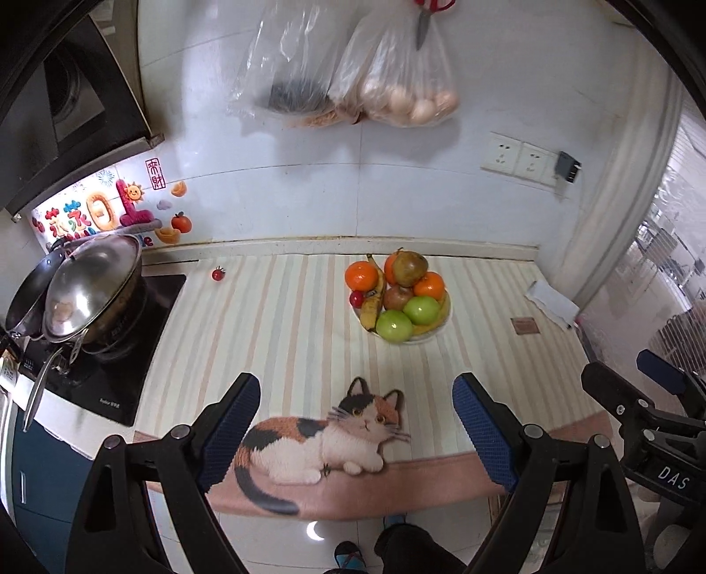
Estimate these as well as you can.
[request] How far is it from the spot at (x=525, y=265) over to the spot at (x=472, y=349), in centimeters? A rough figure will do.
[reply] About 39 centimeters
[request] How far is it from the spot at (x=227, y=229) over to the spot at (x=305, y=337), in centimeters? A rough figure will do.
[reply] About 34 centimeters
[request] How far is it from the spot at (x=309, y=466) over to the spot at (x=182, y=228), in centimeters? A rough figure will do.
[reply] About 62 centimeters
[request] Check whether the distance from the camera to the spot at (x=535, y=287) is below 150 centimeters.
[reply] Yes
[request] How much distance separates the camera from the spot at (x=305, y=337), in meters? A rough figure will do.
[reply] About 0.51 meters
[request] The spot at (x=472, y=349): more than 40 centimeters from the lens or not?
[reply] Yes
